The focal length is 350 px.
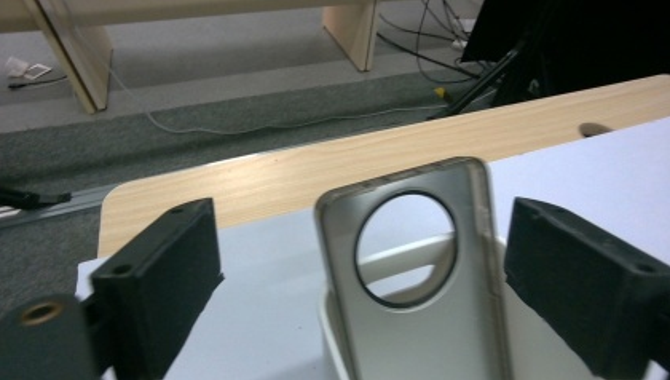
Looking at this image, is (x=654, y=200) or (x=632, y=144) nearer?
(x=654, y=200)

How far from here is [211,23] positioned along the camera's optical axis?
6.778 feet

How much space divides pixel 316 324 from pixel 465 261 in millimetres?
113

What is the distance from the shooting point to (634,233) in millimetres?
295

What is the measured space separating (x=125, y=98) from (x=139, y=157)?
41.7 cm

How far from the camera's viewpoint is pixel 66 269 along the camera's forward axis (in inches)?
38.30

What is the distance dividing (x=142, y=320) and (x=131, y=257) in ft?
0.04

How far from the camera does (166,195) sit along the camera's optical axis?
1.032ft

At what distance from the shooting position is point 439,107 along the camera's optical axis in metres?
1.61

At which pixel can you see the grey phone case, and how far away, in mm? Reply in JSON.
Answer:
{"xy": [415, 278], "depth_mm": 170}

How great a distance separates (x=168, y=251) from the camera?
6.9cm

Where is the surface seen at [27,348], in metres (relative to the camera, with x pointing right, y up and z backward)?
(-0.044, -0.023, -0.049)

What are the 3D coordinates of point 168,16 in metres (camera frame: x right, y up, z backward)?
(-0.636, 0.661, -1.312)

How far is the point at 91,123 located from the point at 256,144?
26.87 inches

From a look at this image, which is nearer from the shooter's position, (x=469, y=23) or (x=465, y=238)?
(x=465, y=238)

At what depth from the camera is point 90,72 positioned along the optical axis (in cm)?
138.3

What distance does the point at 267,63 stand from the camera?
1793 millimetres

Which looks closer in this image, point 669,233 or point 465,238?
point 465,238
